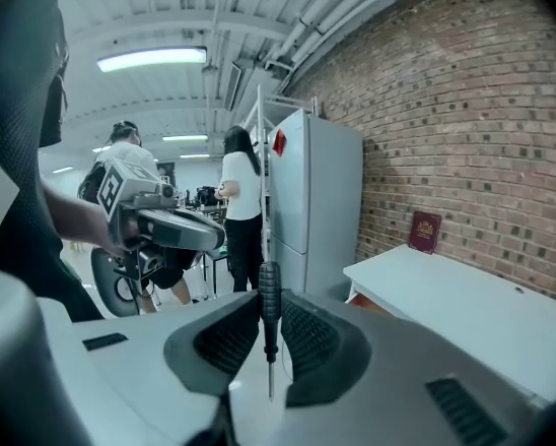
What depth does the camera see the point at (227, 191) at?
0.991 m
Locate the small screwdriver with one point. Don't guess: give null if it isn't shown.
(269, 303)
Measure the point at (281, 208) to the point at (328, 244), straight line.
0.406 m
